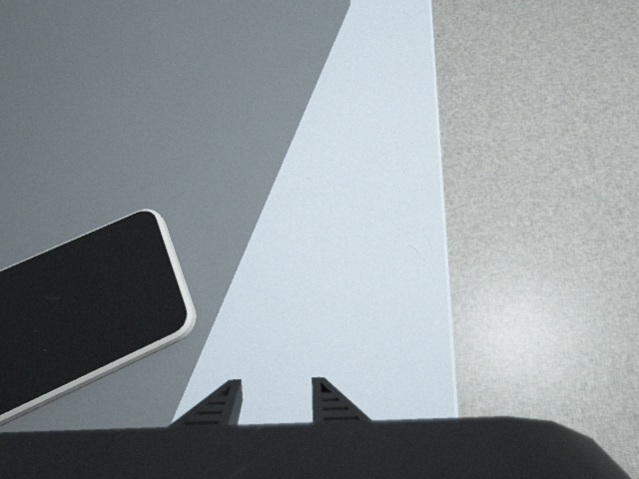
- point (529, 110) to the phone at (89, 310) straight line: 1.185 meters.
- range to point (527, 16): 1.217 meters.
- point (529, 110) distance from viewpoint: 1.072 meters.
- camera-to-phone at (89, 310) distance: 0.190 meters.
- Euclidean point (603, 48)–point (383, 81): 1.278 meters.
